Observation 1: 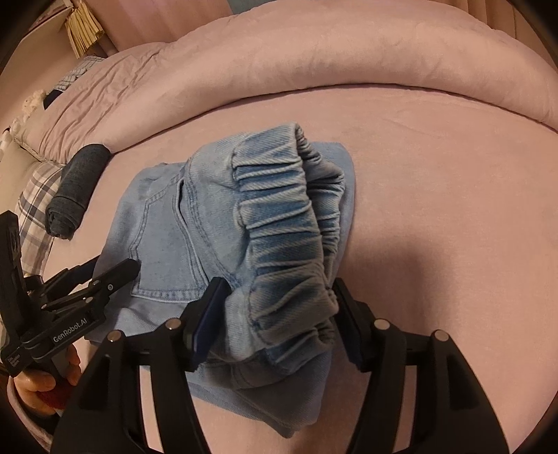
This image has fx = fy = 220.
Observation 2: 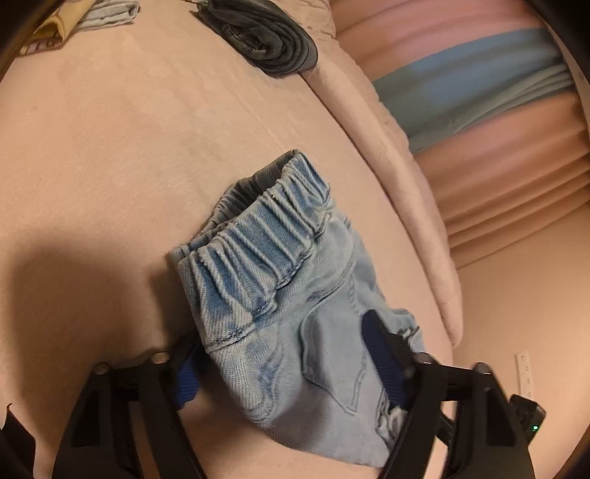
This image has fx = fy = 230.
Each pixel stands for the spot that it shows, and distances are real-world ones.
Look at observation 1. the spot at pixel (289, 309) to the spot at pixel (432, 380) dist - 60 millimeters
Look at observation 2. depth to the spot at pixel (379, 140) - 454 millimeters
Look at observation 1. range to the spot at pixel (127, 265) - 146 millimeters
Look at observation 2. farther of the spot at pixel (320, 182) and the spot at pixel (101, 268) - the spot at pixel (320, 182)
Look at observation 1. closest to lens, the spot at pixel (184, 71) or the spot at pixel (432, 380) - the spot at pixel (432, 380)
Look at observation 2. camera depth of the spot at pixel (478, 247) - 1282 millimeters
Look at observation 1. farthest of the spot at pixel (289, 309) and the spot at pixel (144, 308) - the spot at pixel (144, 308)
